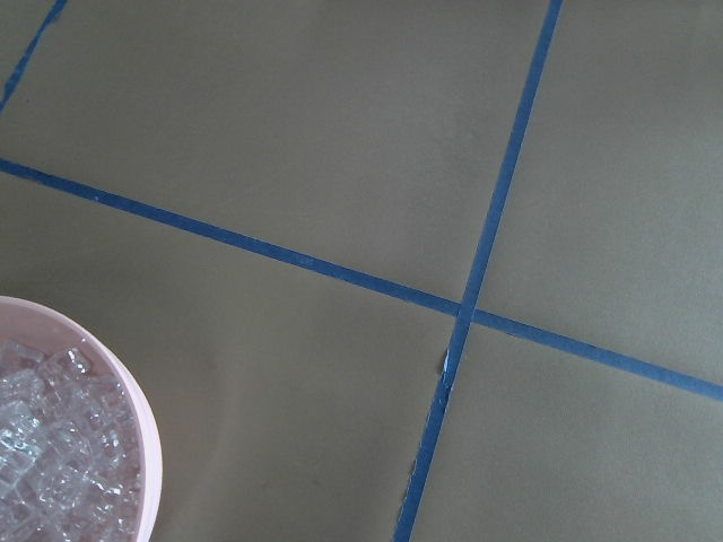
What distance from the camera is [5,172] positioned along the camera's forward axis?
404 millimetres

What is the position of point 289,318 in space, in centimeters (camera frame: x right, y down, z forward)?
(-5.2, 3.5, 37.1)

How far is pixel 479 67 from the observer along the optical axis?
0.424 meters

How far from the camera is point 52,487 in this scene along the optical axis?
0.298 meters

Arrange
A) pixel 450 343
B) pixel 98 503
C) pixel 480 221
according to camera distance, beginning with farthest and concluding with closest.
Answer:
pixel 480 221 → pixel 450 343 → pixel 98 503

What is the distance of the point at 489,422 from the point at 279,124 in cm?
27.2

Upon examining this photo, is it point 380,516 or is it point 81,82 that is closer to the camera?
point 380,516

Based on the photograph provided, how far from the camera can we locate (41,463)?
0.299m

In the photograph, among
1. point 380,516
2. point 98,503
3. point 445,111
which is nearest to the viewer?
point 98,503

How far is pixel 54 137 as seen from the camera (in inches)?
16.22

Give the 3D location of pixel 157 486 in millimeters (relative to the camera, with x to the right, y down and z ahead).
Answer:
(-114, 120, 289)

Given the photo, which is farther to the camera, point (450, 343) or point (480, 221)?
point (480, 221)

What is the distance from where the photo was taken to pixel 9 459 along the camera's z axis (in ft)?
0.969

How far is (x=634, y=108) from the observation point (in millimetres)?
413

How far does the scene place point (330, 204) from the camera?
0.394m

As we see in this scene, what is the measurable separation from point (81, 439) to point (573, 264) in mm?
342

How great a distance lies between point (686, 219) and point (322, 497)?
12.93 inches

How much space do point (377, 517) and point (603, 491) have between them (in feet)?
0.485

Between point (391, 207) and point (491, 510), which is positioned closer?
point (491, 510)

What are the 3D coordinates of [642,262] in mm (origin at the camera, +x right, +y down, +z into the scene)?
(203, -5, 379)

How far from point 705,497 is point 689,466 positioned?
2.0 centimetres

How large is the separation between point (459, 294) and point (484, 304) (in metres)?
0.019

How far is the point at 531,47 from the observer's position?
42.9 cm
